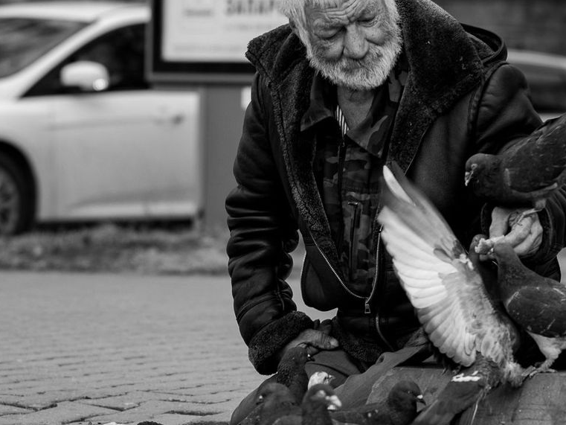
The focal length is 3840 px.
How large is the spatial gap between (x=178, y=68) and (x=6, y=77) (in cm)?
147

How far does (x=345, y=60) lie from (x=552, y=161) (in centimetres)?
89

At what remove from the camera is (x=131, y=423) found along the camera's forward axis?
12735 millimetres

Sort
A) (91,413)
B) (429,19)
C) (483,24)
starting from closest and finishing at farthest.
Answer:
(429,19) → (91,413) → (483,24)

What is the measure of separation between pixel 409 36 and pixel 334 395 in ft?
6.12

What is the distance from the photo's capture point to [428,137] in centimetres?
1109

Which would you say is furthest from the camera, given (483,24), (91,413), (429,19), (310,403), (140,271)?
(483,24)

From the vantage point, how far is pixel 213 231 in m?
27.1

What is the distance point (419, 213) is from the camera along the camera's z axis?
34.4 ft

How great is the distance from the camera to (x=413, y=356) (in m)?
10.9

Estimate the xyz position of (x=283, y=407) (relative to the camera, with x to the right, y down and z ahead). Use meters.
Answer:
(0.00, 0.54, 10.55)

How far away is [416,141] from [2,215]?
16.4m

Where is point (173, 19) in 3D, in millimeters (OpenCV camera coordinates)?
(-768, -1353, 26960)

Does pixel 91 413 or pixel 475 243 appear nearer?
pixel 475 243

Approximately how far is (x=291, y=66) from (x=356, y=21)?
772 millimetres

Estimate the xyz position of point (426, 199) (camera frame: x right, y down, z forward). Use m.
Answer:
(0.40, -0.03, 10.57)

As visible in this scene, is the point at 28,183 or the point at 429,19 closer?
the point at 429,19

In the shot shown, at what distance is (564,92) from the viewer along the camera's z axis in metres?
32.8

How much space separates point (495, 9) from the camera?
60.8 meters

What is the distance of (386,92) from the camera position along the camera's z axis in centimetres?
1131

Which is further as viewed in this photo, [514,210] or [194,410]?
[194,410]

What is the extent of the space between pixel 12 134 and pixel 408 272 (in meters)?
16.4

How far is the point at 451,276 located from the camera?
34.0 feet
